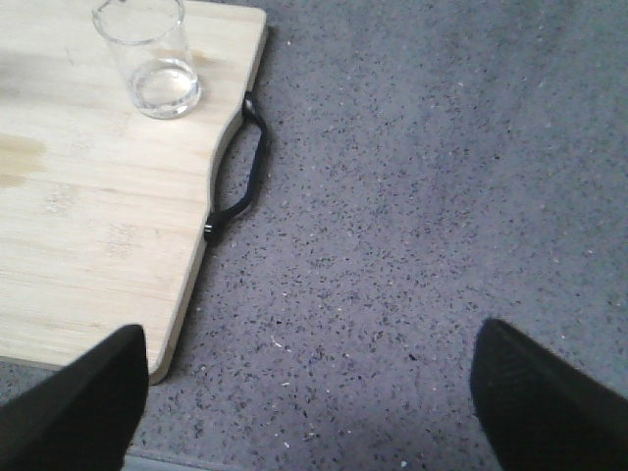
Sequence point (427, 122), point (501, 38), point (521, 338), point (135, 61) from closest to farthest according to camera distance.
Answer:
point (521, 338) → point (135, 61) → point (427, 122) → point (501, 38)

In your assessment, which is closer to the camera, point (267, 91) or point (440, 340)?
point (440, 340)

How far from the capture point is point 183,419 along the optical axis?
9.12 inches

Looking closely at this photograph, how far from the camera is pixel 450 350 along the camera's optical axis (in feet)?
0.831

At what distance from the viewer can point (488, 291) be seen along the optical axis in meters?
0.271

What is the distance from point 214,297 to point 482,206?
17.2 cm

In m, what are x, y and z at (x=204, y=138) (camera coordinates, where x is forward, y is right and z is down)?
(0.300, -0.070, -0.054)

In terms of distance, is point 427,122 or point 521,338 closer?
point 521,338

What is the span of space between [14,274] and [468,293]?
0.792ft

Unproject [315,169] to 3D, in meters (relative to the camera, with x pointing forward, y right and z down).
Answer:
(0.312, -0.001, -0.036)

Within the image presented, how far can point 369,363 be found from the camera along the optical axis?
0.816ft

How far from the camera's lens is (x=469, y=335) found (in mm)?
258

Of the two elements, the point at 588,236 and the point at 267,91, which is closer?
the point at 588,236

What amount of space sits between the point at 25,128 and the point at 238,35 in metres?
0.154

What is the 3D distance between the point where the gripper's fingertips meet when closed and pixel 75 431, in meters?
0.055

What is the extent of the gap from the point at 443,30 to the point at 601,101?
12.9 cm

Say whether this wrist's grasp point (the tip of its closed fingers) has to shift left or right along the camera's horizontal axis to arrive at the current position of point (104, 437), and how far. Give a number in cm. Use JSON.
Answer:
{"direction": "left", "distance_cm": 4.1}

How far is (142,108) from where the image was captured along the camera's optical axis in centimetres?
30.4

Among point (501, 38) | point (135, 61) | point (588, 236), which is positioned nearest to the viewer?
point (135, 61)

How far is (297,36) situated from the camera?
377 millimetres

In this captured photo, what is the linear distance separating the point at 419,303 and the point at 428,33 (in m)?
0.230

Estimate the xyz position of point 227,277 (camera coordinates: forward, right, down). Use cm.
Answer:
(27.1, -5.1, 2.9)

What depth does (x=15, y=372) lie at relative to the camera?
23.8 centimetres

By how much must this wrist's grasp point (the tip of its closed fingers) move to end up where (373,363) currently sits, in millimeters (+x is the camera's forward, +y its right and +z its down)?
(131, 28, 40)

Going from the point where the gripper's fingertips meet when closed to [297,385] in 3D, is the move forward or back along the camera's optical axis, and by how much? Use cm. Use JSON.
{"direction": "forward", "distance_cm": 12.5}

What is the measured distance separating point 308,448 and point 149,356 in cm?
8.6

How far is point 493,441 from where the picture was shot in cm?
10.7
